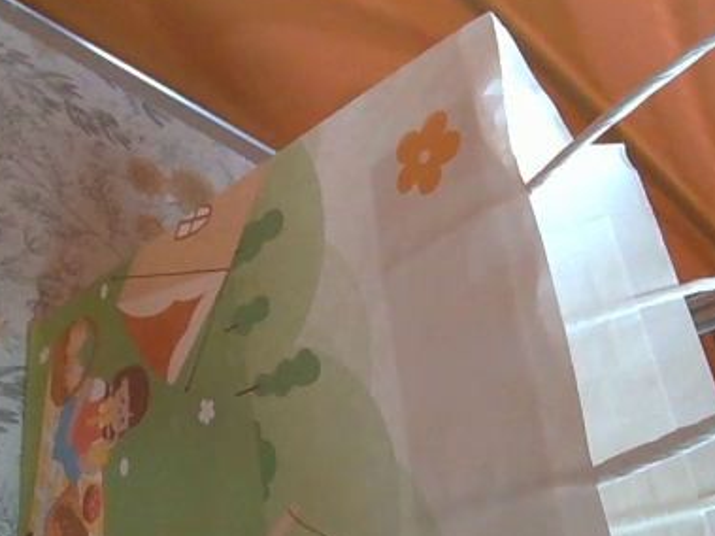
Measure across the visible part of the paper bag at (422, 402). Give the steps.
Physical size ≈ 28.6 cm
Edges: (29, 402), (712, 402)
Apparent size = 712 − 29 = 683 px
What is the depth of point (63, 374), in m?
0.34
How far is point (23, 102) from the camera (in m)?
0.43
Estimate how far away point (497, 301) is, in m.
0.18
